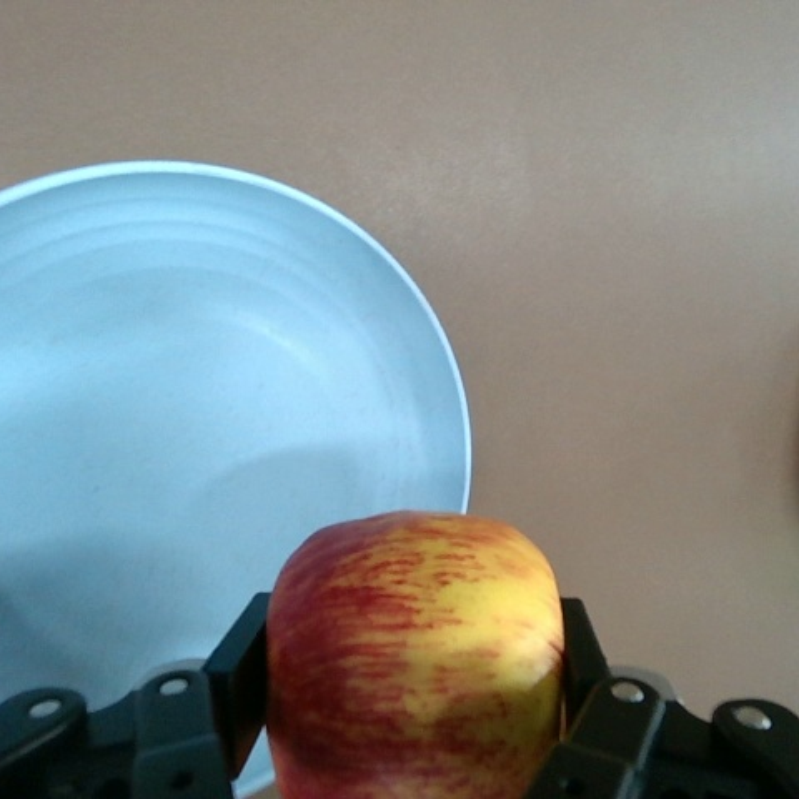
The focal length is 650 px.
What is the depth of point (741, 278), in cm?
43.1
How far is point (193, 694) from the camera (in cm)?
11.1
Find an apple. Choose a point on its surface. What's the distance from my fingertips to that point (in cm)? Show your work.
Where the fingertips would meet: at (417, 650), depth: about 16.4 cm
Apple: at (416, 625), depth: about 11.4 cm
Forward = object depth - fingertip depth = 11.4 - 16.4 = -5.0 cm
Right of the fingertips: about 0.3 cm
Down from the fingertips: about -2.3 cm
Total distance = sqrt(forward^2 + right^2 + down^2) = sqrt((-5.0)^2 + 0.3^2 + (-2.3)^2) = 5.5 cm
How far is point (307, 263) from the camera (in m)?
0.22
